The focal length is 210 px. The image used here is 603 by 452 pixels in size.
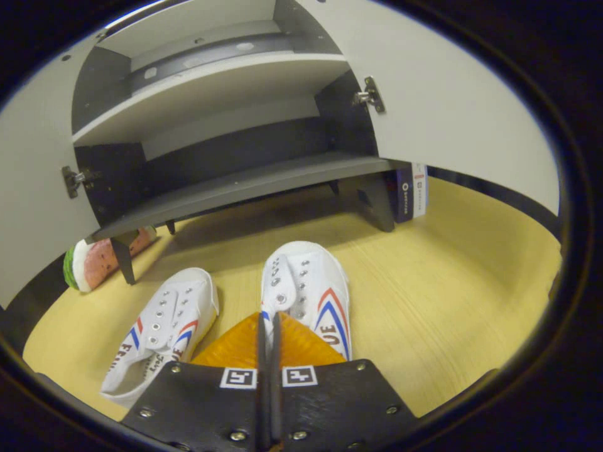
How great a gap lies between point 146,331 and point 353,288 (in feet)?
0.73

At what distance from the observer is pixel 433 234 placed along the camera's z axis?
281mm

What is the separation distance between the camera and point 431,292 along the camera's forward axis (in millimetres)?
182

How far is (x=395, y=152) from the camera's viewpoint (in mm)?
219

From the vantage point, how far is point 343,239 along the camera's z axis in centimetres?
31.7

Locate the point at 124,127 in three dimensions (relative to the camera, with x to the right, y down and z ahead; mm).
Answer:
(-307, -214, 215)

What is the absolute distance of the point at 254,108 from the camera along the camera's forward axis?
0.43 meters

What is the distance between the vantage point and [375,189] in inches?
11.28

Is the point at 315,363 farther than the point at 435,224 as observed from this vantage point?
No

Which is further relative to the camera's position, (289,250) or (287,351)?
(289,250)

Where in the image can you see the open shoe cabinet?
[240, 182]

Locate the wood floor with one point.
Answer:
(448,314)

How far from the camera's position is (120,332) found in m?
0.16

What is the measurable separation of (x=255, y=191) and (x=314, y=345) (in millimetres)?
189

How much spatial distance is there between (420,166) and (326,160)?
17.2 centimetres

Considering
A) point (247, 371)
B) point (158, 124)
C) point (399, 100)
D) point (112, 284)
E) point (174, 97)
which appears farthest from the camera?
point (158, 124)

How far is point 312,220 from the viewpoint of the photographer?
0.40m

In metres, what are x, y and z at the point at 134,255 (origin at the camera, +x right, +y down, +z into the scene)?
(-0.419, 0.084, 0.377)

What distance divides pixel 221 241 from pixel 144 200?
0.24 metres
